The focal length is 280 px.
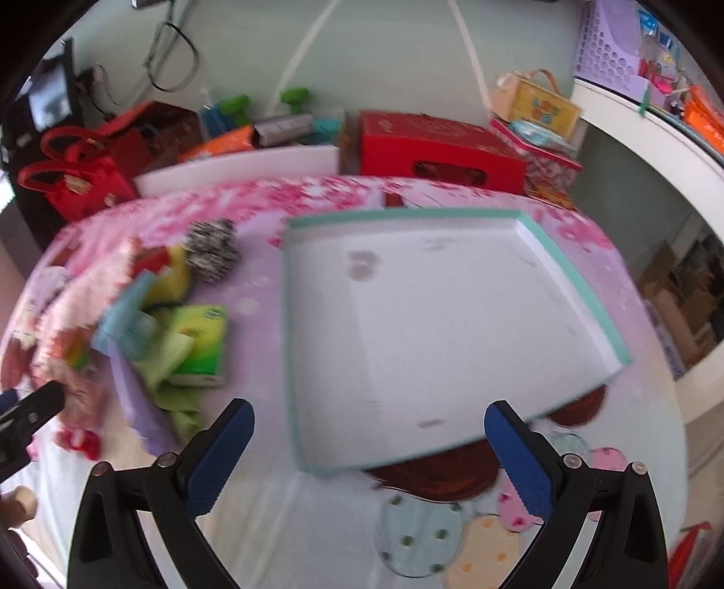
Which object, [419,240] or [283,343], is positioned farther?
[419,240]

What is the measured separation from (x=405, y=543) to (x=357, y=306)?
0.600ft

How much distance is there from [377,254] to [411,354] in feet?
0.374

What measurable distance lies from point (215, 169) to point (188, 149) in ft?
0.987

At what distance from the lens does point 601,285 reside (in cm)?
27.0

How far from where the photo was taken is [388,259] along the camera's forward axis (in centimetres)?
26.9

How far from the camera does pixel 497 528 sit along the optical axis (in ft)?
0.429

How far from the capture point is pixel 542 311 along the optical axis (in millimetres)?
238

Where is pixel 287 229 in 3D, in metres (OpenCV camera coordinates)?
(-0.077, -0.088, 0.253)

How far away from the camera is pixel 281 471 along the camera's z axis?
0.154 m

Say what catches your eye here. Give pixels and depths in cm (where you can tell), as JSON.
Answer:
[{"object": "green tissue pack", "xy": [199, 345], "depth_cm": 17.7}, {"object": "red box", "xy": [435, 148], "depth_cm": 41.6}, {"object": "purple basket", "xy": [610, 50]}]

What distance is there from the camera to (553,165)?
46.0cm

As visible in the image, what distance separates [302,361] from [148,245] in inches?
11.12

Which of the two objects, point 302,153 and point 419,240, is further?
point 302,153

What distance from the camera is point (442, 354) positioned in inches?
8.18

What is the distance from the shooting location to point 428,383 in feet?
0.634

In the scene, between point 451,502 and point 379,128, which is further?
point 379,128

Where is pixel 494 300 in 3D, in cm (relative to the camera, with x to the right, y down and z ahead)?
(12.0, -1.8, 24.3)
